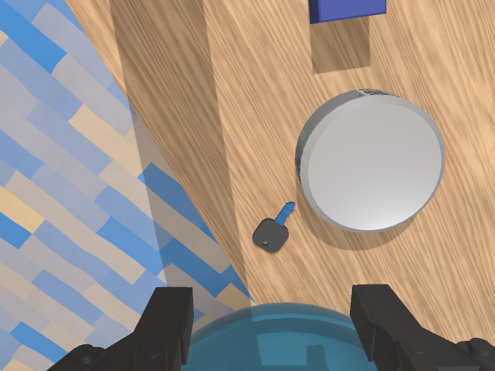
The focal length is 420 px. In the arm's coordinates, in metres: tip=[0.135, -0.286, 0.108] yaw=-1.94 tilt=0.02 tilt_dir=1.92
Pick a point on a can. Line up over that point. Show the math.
Can: at (369, 160)
Where the gripper would land: (257, 156)
Offset right in the picture ≈ 0.064 m
Offset up in the picture ≈ 0.007 m
Picture right, in the arm's axes = (cos(yaw), sin(yaw)) = (cos(-1.94), sin(-1.94)) = (-0.361, -0.933)
Picture up, in the arm's axes = (-sin(yaw), cos(yaw)) = (0.933, -0.361)
Move = offset right * picture right + offset up * picture up = 0.064 * (-0.361, -0.933) + 0.007 * (0.933, -0.361) = (-0.017, -0.062) m
Target = tip + move = (0.135, -0.286) + (-0.017, -0.062) = (0.118, -0.348) m
Distance to move = sqrt((-0.017)^2 + (-0.062)^2) = 0.064 m
Already lined up (within 0.02 m)? 0.064 >= 0.02, so no
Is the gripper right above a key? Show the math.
Key: at (273, 231)
Where the gripper would land: (257, 156)
Offset right in the picture ≈ 0.012 m
Offset up in the picture ≈ -0.052 m
Picture right, in the arm's axes = (cos(yaw), sin(yaw)) = (cos(-1.94), sin(-1.94)) = (-0.361, -0.933)
Picture up, in the arm's axes = (-sin(yaw), cos(yaw)) = (0.933, -0.361)
Move = offset right * picture right + offset up * picture up = 0.012 * (-0.361, -0.933) + (-0.052) * (0.933, -0.361) = (-0.053, 0.008) m
Target = tip + move = (0.135, -0.286) + (-0.053, 0.008) = (0.082, -0.278) m
Distance to move = sqrt((-0.053)^2 + 0.008^2) = 0.054 m
Lined up (within 0.02 m)? 0.054 >= 0.02, so no
